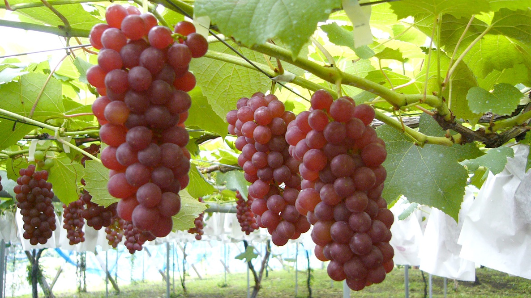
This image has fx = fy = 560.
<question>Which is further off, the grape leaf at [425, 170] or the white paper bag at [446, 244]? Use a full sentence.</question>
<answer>From the camera's viewpoint, the farther of the grape leaf at [425, 170] and the white paper bag at [446, 244] is the white paper bag.</answer>
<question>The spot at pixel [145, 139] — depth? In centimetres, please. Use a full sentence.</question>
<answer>The spot at pixel [145, 139] sits 44.8 cm from the camera.</answer>
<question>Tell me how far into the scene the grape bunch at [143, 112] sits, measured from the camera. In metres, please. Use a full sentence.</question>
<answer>Measured from the camera, the grape bunch at [143, 112] is 0.452 m away.</answer>
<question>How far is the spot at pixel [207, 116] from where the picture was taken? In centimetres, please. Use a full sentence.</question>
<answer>The spot at pixel [207, 116] has a depth from the camera of 77.9 cm.</answer>
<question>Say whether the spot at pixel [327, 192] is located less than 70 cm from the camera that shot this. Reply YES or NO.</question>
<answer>YES</answer>
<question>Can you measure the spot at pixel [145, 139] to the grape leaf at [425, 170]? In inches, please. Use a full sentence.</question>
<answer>The segment joining the spot at pixel [145, 139] and the grape leaf at [425, 170] has a length of 13.9 in.</answer>
